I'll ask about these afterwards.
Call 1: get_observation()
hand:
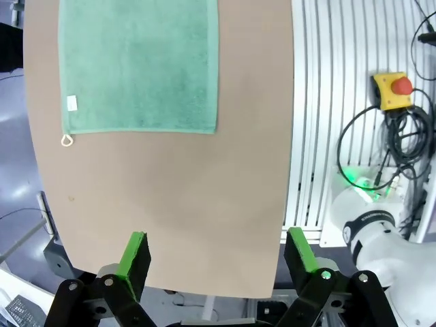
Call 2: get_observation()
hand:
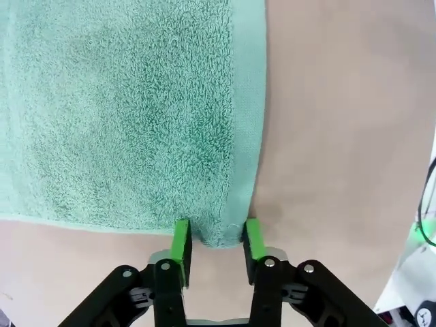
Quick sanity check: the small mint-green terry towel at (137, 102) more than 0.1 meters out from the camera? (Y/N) Y.
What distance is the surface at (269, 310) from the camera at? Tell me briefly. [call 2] Roughly 0.078 meters.
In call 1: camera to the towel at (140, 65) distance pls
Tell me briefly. That's 0.403 meters.
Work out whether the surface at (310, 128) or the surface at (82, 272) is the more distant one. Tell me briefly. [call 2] The surface at (82, 272) sits farther back.
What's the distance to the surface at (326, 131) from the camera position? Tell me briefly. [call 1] The depth is 0.530 meters.
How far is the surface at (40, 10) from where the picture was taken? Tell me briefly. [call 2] I'd say 0.106 meters.
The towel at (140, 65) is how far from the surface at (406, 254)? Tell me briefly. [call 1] Best guess: 0.559 meters.
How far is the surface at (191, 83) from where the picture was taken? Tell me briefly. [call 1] 0.403 meters, roughly.
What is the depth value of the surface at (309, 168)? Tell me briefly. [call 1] It's about 0.568 meters away.
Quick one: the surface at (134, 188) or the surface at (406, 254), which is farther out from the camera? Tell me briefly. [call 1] Looks like the surface at (134, 188).
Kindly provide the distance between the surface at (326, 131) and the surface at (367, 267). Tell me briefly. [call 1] 0.312 meters or so.
